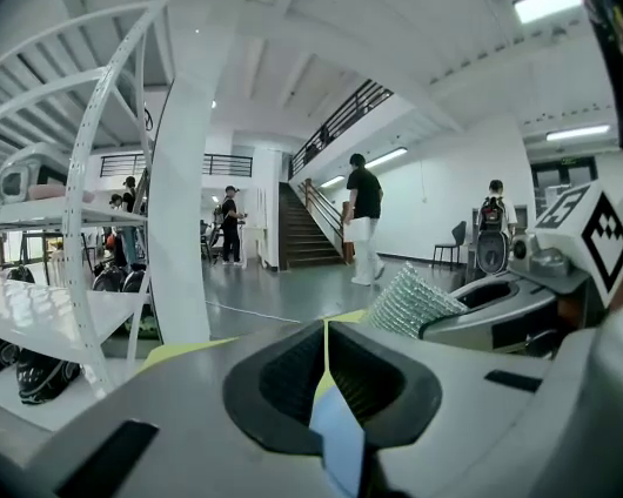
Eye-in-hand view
<question>Tell me which of point (x=353, y=143) and point (x=259, y=91) is more distant from the lens.</question>
<answer>Point (x=259, y=91)</answer>
<question>Locate a grey floor and estimate the distance from the camera (meters).</question>
<answer>(x=282, y=297), 1.9 metres</answer>
